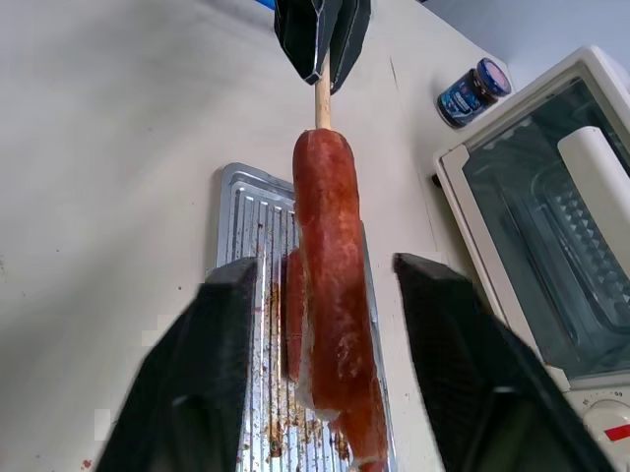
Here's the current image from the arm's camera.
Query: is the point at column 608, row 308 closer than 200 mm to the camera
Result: No
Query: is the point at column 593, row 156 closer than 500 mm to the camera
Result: Yes
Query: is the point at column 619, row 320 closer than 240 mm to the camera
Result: No
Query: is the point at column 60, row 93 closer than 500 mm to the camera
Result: Yes
